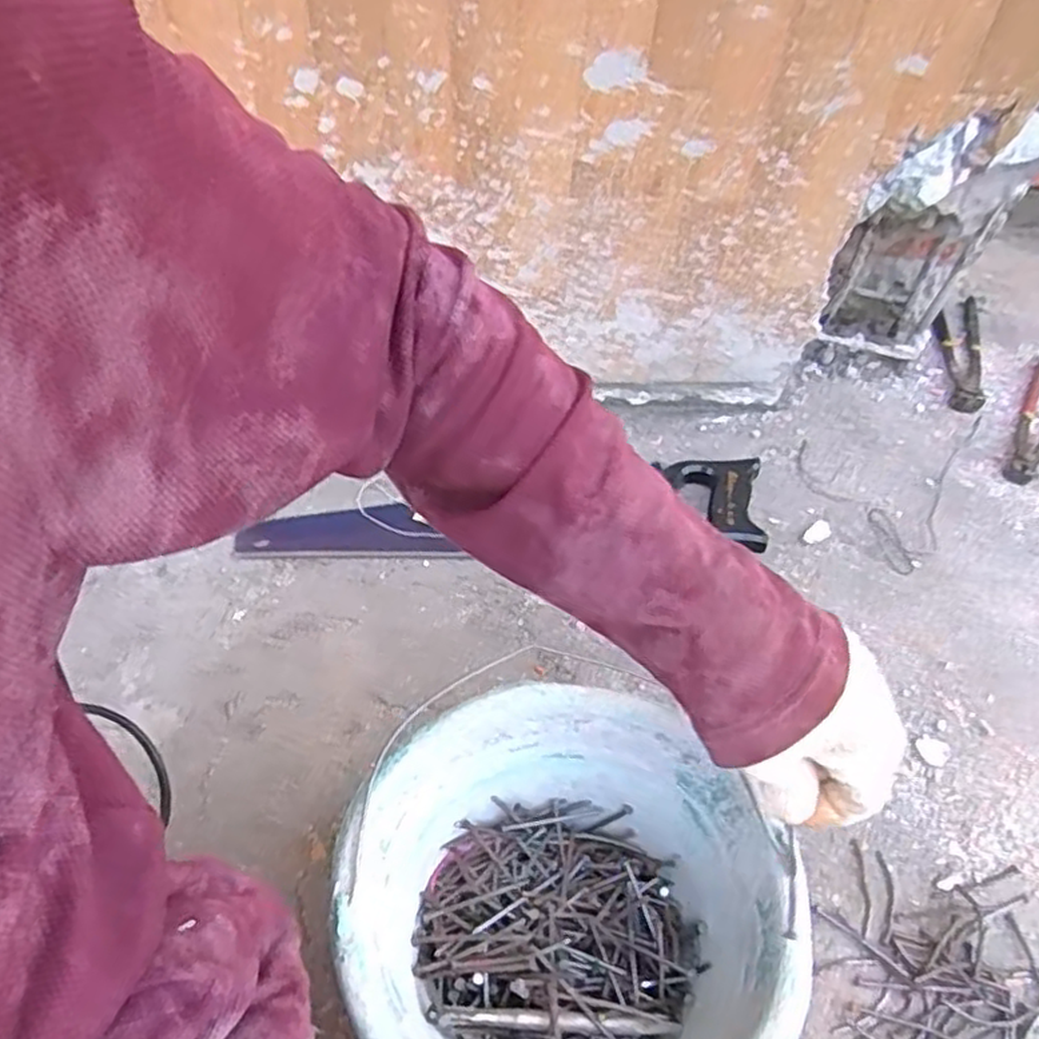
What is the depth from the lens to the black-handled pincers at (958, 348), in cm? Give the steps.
Opposite edges: (966, 296), (972, 413)
True size across the line of sight ≈ 14.4 cm
Size in the image = √((972 − 966)² + (413 − 296)²) = 117 px
Focal length ≈ 780 px
Distance = focal length × true size / size in the image = 780 × 14.4 / 117 = 96.0 cm
